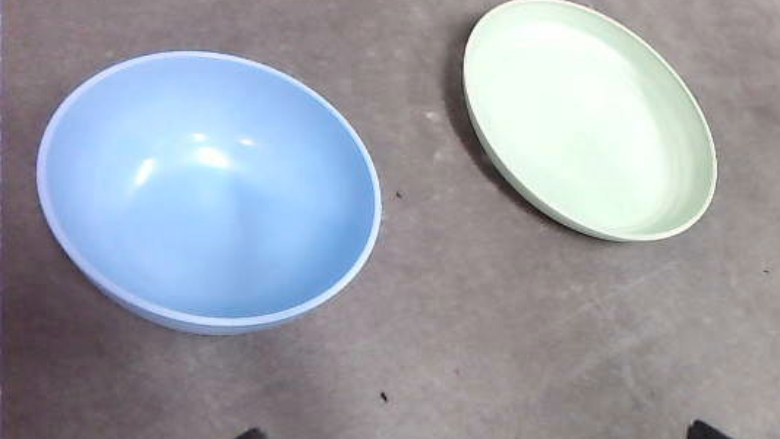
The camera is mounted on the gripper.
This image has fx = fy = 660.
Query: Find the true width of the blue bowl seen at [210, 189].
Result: 0.133 m.
